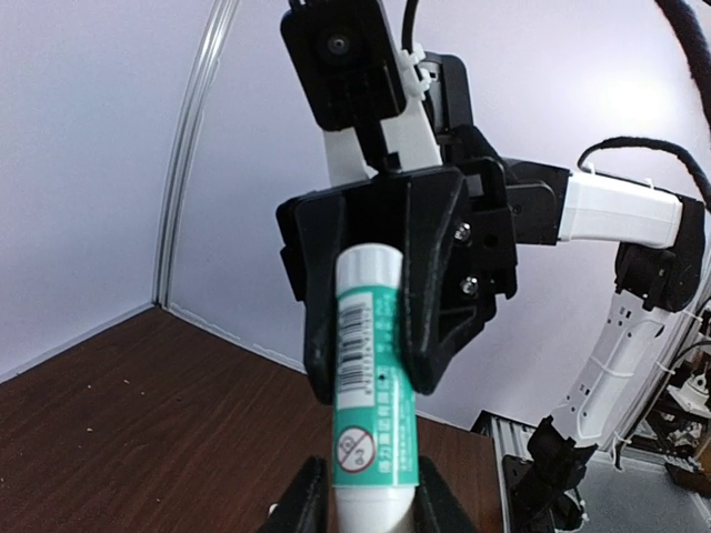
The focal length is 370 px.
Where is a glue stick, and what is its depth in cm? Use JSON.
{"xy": [376, 472], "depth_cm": 7.0}
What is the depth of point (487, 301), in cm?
14.7
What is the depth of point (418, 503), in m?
0.072
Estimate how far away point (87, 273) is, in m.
0.515
